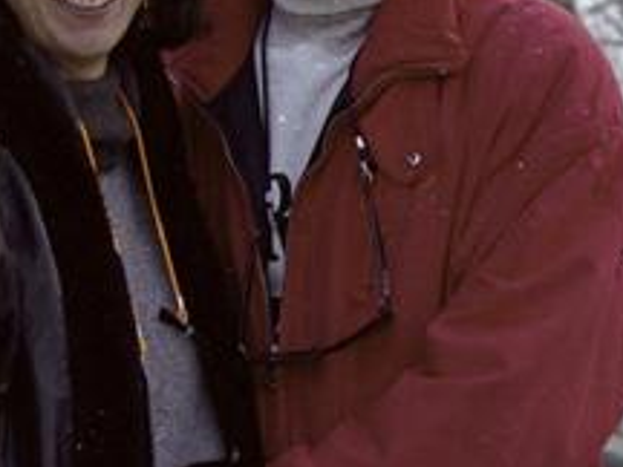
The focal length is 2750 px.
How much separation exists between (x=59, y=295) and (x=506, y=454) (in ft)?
1.42

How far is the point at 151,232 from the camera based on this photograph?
251 centimetres

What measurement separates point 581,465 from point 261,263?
36 centimetres

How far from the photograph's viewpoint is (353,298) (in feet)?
8.32

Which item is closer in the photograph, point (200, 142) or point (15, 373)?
point (15, 373)

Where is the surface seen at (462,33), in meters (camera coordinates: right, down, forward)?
(0.14, -0.19, 2.59)

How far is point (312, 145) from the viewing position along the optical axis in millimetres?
2627

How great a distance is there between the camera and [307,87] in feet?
8.74

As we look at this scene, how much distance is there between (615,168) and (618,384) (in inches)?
7.8

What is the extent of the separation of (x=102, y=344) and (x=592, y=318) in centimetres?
45

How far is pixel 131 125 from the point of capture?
98.9 inches

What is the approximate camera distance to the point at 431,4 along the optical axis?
2.59 meters

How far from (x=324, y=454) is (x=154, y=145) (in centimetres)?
33

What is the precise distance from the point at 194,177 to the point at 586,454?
476mm

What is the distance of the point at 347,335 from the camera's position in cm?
253

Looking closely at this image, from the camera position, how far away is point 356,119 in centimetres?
256

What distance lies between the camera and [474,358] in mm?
2424

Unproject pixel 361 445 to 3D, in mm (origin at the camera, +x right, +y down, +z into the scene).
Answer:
(45, 188, 2450)

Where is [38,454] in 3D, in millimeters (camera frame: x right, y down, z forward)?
(-226, 183, 2278)
